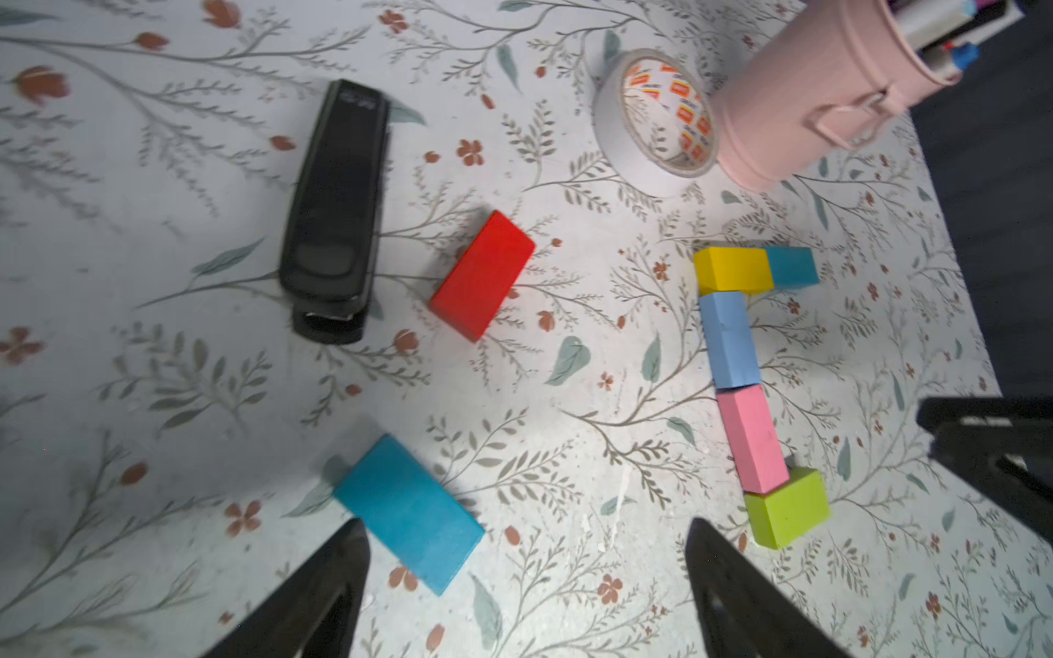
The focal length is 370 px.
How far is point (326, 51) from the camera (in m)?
0.191
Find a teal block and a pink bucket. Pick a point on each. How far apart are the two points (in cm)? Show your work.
Teal block: at (414, 517), depth ≈ 15.2 cm
Pink bucket: at (839, 74), depth ≈ 22.4 cm
Gap in the image plane ≈ 32.2 cm
Depth gap = 22.4 - 15.2 = 7.2 cm
Total distance = √(gap in the image plane² + depth gap²) = √(32.2² + 7.2²) = 33.0 cm
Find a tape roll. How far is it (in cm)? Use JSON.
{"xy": [652, 115], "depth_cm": 28.2}
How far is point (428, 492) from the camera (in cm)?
15.6
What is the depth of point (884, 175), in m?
0.417
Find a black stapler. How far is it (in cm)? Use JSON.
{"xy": [334, 215], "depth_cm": 13.3}
